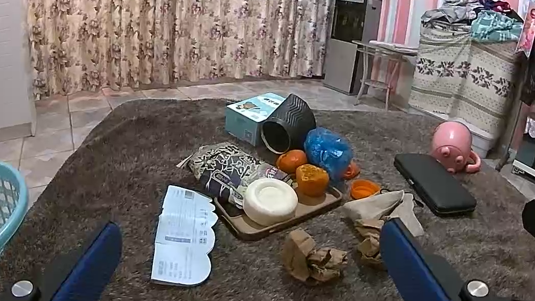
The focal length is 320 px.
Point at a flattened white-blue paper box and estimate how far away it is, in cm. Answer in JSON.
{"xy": [183, 235], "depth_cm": 27.2}
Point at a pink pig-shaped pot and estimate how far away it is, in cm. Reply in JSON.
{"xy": [453, 147], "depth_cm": 44.5}
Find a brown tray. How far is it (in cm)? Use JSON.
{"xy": [249, 226], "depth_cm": 32.1}
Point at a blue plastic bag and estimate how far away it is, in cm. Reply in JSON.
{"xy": [328, 153], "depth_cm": 39.9}
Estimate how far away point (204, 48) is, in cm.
256.9
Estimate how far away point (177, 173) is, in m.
0.399
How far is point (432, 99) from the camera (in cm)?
200.0
